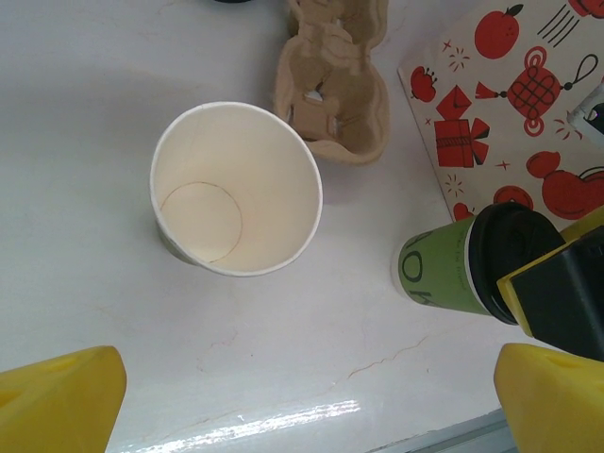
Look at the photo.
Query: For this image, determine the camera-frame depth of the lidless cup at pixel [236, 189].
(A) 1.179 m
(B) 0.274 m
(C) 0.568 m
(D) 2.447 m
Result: (B) 0.274 m
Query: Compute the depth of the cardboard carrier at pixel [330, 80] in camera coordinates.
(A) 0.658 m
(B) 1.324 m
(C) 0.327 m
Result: (C) 0.327 m
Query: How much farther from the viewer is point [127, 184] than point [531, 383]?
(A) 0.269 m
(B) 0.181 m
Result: (B) 0.181 m
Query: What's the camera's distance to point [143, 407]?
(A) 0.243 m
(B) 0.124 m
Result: (A) 0.243 m
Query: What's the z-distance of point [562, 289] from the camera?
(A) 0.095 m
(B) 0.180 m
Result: (B) 0.180 m
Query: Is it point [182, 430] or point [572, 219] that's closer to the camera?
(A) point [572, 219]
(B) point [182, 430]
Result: (B) point [182, 430]
